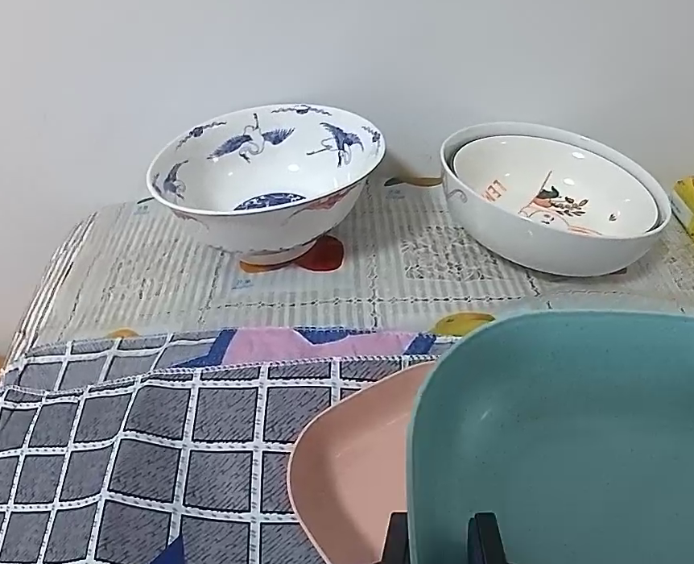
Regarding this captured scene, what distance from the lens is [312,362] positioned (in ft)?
0.837

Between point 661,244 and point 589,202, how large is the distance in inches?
2.91

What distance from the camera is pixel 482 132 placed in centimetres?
38.3

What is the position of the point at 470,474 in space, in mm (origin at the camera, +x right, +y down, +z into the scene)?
(36, 56, 134)

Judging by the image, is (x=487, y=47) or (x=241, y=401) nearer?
(x=241, y=401)

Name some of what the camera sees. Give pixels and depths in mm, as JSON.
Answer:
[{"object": "newspaper-print cover", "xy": [320, 278], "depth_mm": 326}, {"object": "blue-and-white crane bowl", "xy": [262, 182], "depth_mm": 384}, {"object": "pink plate", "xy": [352, 463], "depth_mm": 210}, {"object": "grey checked cloth", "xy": [125, 454], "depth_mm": 211}]

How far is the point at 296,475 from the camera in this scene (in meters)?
0.190

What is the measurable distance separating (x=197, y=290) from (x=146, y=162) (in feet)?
0.520

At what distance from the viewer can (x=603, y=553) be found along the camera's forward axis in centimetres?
11.3

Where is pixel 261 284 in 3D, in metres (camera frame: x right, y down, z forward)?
(-0.056, 0.000, 0.323)

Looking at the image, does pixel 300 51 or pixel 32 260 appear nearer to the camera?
pixel 300 51

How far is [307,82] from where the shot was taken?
0.378 metres

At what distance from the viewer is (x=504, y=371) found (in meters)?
0.150

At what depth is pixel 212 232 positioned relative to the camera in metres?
0.284

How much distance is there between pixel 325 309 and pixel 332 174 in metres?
0.121

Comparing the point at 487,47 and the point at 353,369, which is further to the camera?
the point at 487,47

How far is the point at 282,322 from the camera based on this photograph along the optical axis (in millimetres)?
296

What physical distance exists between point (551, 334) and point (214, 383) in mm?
172
